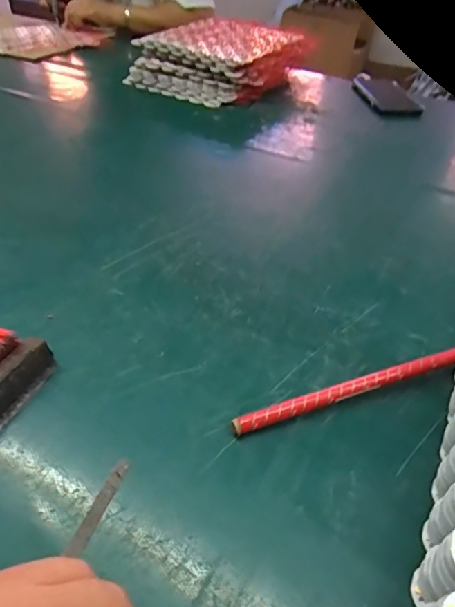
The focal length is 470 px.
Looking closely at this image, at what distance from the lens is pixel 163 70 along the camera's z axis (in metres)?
0.826

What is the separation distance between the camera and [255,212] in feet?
1.778

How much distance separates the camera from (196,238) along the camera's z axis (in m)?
0.495

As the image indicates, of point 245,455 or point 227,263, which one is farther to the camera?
point 227,263

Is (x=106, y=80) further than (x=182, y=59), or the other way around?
(x=106, y=80)

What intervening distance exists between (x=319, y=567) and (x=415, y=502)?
0.075 m

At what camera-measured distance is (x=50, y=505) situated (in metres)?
0.280

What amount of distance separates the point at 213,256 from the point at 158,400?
0.183m

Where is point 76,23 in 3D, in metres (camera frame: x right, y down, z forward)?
(-0.346, -0.640, 1.072)

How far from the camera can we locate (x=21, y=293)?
424mm

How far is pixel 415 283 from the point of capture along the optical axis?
44.7cm

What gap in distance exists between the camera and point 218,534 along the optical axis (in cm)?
27.0

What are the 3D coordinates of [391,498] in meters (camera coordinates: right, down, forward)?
(0.101, 0.121, 0.290)

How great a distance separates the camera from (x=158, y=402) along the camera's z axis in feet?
1.115

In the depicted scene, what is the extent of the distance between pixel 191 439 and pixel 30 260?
10.16 inches

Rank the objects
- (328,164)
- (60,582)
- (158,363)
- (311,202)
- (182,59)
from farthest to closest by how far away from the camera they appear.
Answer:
(182,59) → (328,164) → (311,202) → (158,363) → (60,582)

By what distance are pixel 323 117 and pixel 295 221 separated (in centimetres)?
31.9

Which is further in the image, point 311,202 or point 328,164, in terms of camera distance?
point 328,164

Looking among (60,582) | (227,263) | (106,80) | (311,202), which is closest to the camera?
(60,582)

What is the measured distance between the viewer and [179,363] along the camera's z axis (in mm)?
367

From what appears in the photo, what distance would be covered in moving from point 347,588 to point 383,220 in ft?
1.280

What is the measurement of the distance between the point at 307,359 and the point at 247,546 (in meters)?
0.150

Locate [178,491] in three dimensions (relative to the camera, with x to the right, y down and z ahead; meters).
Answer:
(-0.031, 0.117, 0.290)
